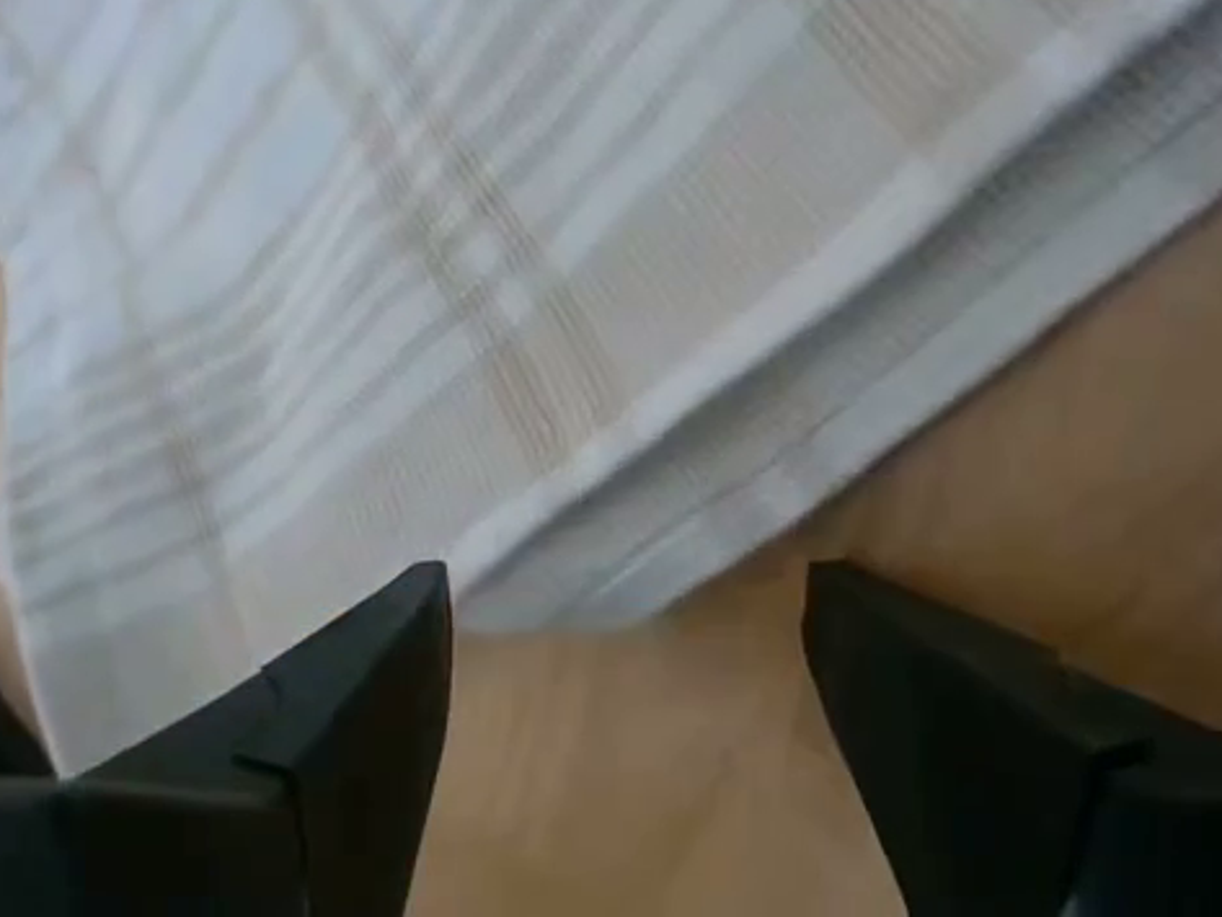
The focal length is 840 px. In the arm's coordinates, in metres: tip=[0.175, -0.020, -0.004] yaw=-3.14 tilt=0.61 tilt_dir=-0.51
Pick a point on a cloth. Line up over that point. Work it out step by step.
Cloth: pixel (417, 228)
Going straight down, the gripper lands at: (668, 587)
Gap right in the picture ≈ -0.046 m
Gap up in the picture ≈ 0.057 m
Picture right, in the arm's axes = (cos(yaw), sin(yaw)) = (cos(-3.14), sin(-3.14)) = (-1.000, -0.002)
Picture up, in the arm's axes = (-sin(yaw), cos(yaw)) = (0.002, -1.000)
Move = gap right * picture right + gap up * picture up = -0.046 * (-1.000, -0.002) + 0.057 * (0.002, -1.000) = (0.046, -0.057) m
New position = tip + move = (0.175, -0.020) + (0.046, -0.057) = (0.221, -0.077) m
Distance to move = sqrt(0.046^2 + (-0.057)^2) = 0.073 m
Already lined up (within 0.02 m)? 0.073 >= 0.02, so no
